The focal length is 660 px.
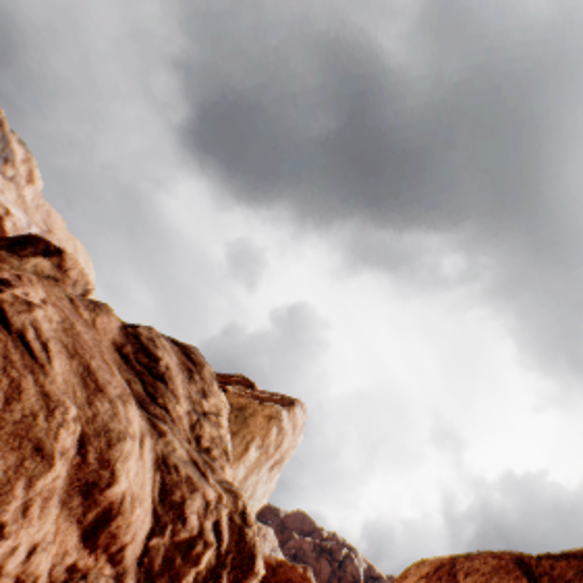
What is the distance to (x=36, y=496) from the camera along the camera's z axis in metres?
15.0

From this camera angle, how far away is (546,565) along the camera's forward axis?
111 ft

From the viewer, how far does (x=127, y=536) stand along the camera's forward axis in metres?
17.6

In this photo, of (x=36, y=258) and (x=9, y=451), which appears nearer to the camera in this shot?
(x=9, y=451)

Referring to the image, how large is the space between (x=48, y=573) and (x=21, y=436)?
10.7 feet

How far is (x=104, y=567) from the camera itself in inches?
687

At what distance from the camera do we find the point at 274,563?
4768cm

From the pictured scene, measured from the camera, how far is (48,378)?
16696mm

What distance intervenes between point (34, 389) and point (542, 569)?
28.8 meters

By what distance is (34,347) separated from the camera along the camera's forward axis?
16831 mm

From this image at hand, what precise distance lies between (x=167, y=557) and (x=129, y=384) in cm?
544

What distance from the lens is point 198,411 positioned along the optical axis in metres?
24.2

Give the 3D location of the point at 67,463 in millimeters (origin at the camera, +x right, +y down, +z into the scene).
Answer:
(-5040, 4025, 16149)

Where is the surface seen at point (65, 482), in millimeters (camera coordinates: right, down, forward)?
(-5057, 4431, 16049)

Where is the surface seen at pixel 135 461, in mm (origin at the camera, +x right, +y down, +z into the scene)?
(-3996, 4583, 18379)

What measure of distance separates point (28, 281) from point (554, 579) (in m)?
29.2

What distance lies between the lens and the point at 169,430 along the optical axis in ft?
69.6

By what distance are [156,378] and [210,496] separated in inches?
174

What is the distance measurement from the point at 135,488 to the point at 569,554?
2635 cm
